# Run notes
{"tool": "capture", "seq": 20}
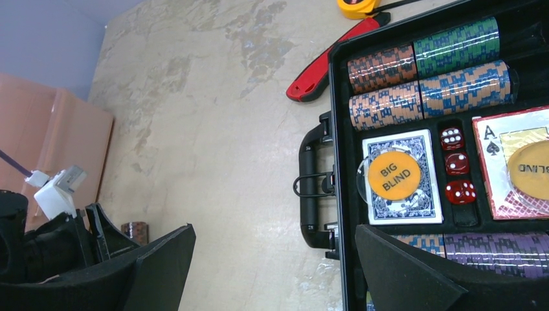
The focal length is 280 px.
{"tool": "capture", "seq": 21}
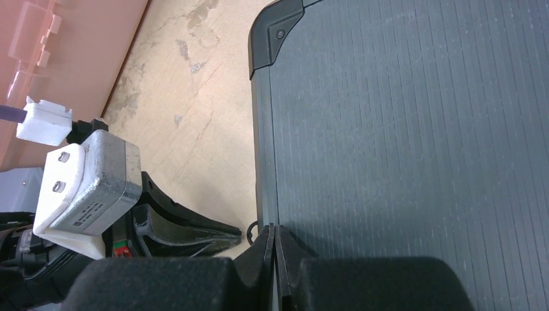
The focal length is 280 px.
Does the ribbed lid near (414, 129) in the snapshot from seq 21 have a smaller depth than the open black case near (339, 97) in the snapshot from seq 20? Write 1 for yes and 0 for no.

1

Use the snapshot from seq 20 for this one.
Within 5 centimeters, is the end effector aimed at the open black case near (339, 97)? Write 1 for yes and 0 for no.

0

